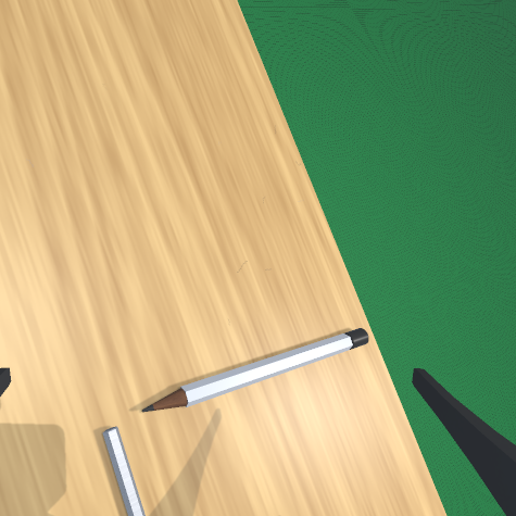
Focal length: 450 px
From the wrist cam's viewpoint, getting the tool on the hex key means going down.
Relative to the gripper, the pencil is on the right.
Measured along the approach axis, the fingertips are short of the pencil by 10.3 cm.
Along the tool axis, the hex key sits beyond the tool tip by 5.8 cm.
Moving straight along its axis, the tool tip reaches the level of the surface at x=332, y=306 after 15.1 cm.
